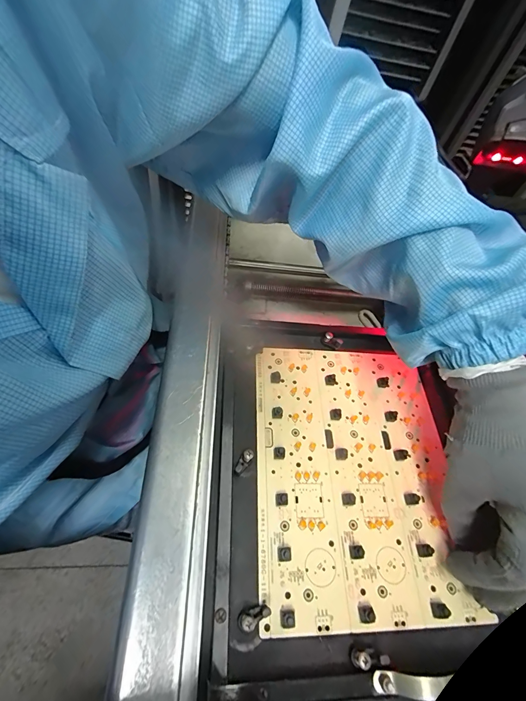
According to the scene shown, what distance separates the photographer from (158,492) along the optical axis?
0.734 feet

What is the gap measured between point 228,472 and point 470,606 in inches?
7.68

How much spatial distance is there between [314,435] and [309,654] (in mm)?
141

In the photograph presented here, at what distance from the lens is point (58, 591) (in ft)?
2.32

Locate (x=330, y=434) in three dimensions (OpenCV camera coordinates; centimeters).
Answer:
(6.0, 7.5, 27.8)

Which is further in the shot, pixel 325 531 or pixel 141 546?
pixel 325 531

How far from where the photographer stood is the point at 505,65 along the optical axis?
755mm

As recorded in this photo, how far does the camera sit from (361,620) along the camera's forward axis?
20.8cm

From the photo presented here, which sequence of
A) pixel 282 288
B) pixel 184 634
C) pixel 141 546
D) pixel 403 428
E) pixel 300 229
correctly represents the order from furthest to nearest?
pixel 282 288 > pixel 403 428 > pixel 300 229 > pixel 141 546 > pixel 184 634

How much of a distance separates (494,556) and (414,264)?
19.2cm

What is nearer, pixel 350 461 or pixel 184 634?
pixel 184 634

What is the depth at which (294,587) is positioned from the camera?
8.46 inches

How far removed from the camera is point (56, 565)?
731 millimetres

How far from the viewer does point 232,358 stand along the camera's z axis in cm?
30.0

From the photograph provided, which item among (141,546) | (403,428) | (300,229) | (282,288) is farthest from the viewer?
(282,288)

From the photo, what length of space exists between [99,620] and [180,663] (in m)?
0.73

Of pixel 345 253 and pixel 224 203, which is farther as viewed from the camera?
pixel 224 203

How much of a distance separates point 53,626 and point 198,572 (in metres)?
0.76

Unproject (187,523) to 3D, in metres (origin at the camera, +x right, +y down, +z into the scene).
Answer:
(-0.053, 0.121, 0.219)

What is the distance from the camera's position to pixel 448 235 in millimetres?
206

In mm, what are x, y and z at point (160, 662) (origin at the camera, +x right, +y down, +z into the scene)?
(-58, 177, 178)

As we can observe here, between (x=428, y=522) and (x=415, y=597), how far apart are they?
52mm

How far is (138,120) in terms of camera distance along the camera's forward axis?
20.8 cm
